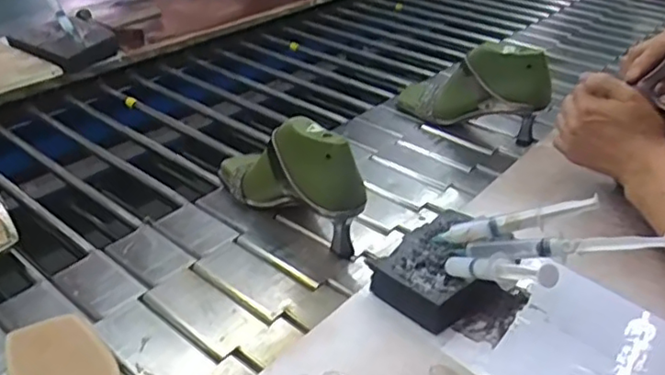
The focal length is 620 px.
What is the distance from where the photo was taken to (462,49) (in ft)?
4.217

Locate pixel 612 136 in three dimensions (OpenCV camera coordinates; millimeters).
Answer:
(289, -53, 636)

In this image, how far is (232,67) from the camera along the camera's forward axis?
115.9 centimetres

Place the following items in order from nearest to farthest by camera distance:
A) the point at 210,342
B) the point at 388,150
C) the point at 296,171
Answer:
the point at 210,342 < the point at 296,171 < the point at 388,150

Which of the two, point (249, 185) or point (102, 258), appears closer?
point (102, 258)

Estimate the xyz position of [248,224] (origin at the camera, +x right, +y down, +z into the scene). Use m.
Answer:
(-0.101, 0.045, 0.740)

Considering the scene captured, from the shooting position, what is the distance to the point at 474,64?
2.938ft

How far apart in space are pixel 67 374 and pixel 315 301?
238 mm

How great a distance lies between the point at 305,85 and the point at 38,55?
451 mm

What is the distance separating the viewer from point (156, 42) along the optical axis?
1130 millimetres

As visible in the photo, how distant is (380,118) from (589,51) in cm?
55.5

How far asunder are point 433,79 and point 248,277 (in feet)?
2.053

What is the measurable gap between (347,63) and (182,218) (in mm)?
555

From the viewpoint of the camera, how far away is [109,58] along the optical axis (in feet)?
3.592

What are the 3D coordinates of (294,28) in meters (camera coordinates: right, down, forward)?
(-0.085, -0.354, 1.376)

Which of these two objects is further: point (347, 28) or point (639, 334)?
point (347, 28)

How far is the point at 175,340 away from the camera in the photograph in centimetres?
58.0

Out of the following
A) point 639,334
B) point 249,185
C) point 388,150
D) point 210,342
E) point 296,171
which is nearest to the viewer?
point 639,334

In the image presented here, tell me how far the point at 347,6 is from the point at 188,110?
2.201 feet

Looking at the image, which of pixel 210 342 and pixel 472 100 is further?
pixel 472 100

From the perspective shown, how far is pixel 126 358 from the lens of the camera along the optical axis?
0.560 metres

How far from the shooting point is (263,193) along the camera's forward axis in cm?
72.0

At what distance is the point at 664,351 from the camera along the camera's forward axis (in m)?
0.507
